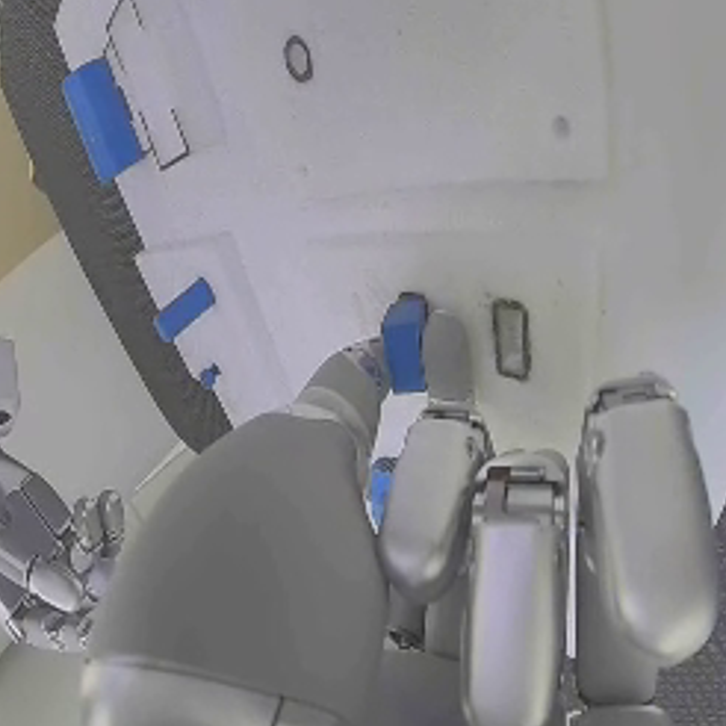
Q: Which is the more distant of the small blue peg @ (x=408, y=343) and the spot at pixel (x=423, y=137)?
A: The small blue peg @ (x=408, y=343)
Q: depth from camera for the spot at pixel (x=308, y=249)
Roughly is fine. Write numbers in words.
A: Seven inches
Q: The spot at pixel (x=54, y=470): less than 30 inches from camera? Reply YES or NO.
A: NO
